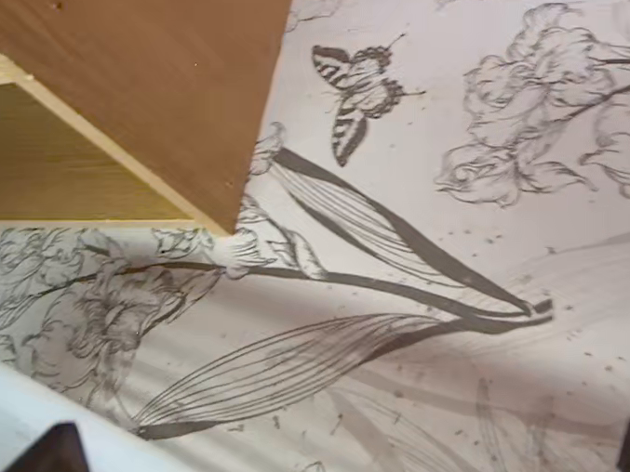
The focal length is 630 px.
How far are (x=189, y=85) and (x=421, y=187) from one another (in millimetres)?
142

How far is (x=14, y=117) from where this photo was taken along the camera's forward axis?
0.509 m

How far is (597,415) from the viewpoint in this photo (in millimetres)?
280

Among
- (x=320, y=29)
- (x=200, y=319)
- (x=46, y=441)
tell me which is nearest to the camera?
(x=46, y=441)

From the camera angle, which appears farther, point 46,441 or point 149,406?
point 149,406

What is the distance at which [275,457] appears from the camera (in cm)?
33.7

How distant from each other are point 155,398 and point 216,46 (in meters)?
0.191

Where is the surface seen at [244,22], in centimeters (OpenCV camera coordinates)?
(-4.6, -13.2, 40.0)

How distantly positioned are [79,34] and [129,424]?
20.4cm

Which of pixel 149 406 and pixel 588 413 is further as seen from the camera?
pixel 149 406

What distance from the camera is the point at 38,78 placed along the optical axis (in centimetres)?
26.6

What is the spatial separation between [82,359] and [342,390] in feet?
0.571

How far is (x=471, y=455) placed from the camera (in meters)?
0.298

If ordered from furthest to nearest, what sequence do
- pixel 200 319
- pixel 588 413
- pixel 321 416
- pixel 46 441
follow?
pixel 200 319 > pixel 321 416 > pixel 588 413 > pixel 46 441

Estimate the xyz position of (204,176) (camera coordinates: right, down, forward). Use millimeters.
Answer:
(-63, -35, 370)

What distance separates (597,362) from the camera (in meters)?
0.286

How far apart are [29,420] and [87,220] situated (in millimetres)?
175

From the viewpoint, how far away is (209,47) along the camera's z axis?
0.368 metres

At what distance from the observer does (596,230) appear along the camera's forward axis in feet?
1.000

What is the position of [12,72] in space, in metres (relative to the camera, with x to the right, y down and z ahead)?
(-0.124, -0.065, 0.261)

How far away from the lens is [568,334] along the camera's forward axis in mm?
296

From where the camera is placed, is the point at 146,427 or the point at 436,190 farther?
the point at 146,427

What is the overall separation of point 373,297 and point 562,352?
0.098 meters
